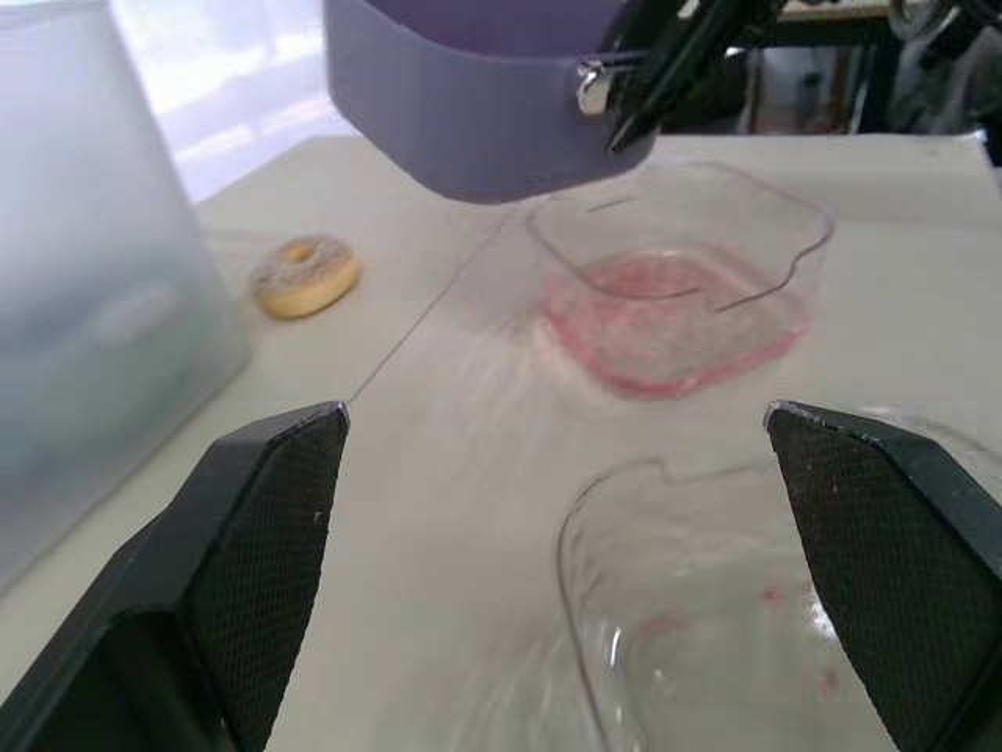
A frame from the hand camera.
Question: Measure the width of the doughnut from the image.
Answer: approximately 3.3 inches

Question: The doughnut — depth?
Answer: approximately 18.2 inches

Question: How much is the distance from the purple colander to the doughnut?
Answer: approximately 10.4 inches

